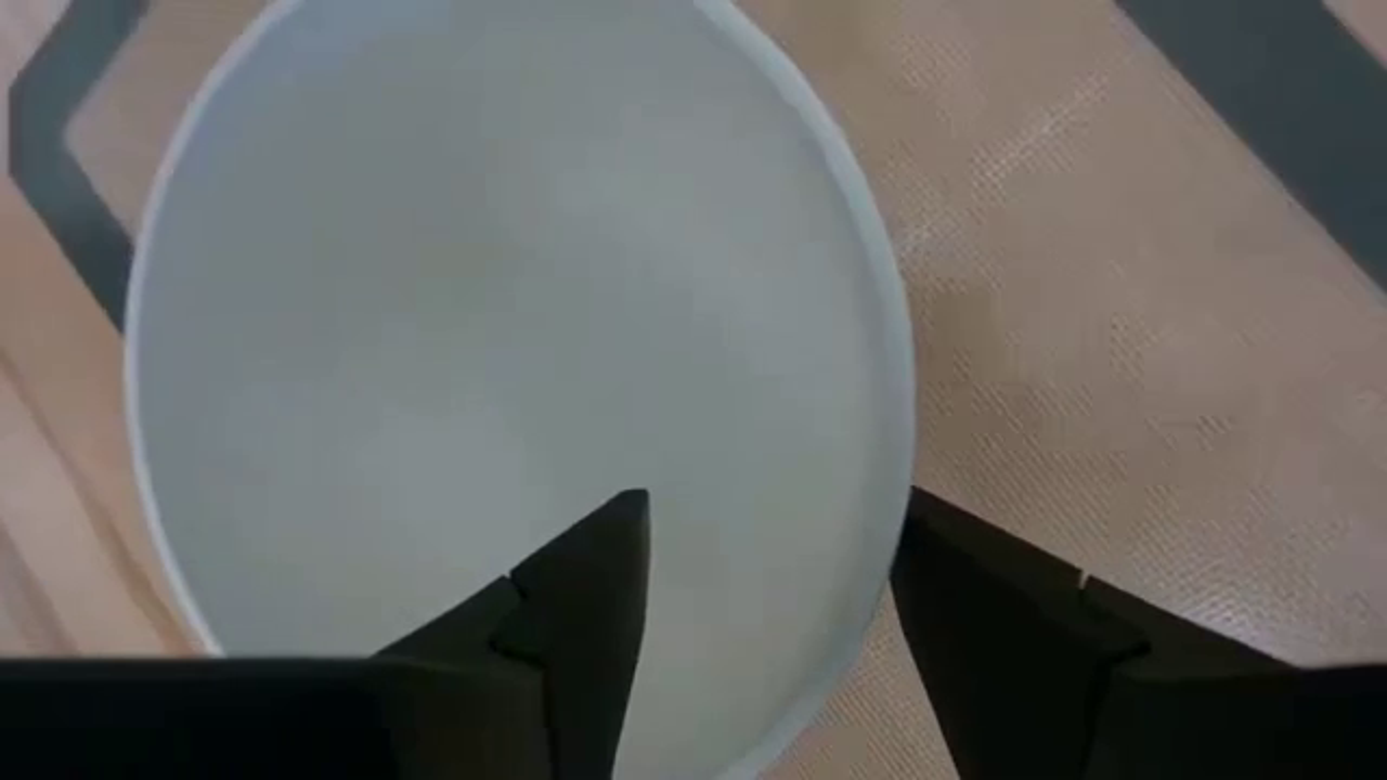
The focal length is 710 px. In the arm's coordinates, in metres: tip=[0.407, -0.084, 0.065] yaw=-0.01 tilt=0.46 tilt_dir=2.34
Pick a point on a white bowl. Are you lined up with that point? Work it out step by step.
White bowl: pixel (521, 323)
Spot straight below the gripper: (789, 493)
Offset right in the picture ≈ -0.063 m
Offset up in the picture ≈ 0.032 m
Picture right, in the arm's axes = (cos(yaw), sin(yaw)) = (cos(-0.01), sin(-0.01)) = (1.000, -0.010)
Picture up, in the arm's axes = (-sin(yaw), cos(yaw)) = (0.010, 1.000)
Move = offset right × picture right + offset up × picture up = -0.063 × (1.000, -0.010) + 0.032 × (0.010, 1.000) = (-0.063, 0.033) m
Goal = tip + move = (0.407, -0.084) + (-0.063, 0.033) = (0.344, -0.051) m
Length of the move = √((-0.063)² + 0.033²) = 0.071 m
Lined up (within 0.02 m)? 0.071 ≥ 0.02, so no
